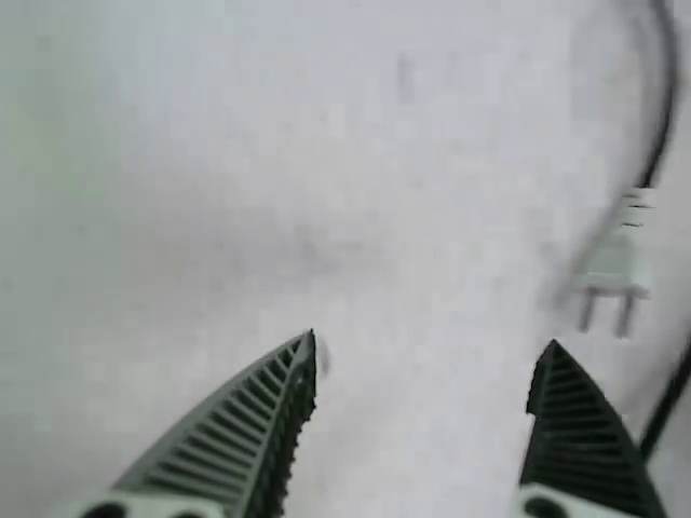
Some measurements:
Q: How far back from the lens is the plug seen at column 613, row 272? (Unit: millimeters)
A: about 177 mm
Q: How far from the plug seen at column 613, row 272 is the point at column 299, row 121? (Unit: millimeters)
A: about 127 mm
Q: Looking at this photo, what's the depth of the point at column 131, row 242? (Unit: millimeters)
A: about 191 mm
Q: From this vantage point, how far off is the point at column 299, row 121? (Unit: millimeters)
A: about 182 mm
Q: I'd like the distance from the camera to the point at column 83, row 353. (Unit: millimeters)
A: about 196 mm
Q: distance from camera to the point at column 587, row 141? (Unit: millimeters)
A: about 175 mm
